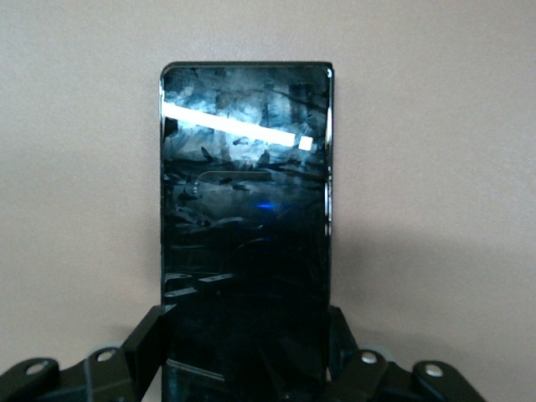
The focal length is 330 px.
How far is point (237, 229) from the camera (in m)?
0.13
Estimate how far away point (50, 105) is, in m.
0.14
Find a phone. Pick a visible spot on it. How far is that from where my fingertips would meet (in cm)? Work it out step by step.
Where the fingertips would meet: at (248, 320), depth: about 16.4 cm
Phone: at (246, 142), depth: about 12.4 cm
Ahead = object depth - fingertip depth = 12.4 - 16.4 = -4.0 cm
Right of the fingertips: about 0.2 cm
Down from the fingertips: about -8.3 cm
Distance = sqrt(ahead^2 + right^2 + down^2) = sqrt((-4.0)^2 + 0.2^2 + (-8.3)^2) = 9.2 cm
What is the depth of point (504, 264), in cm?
14.3
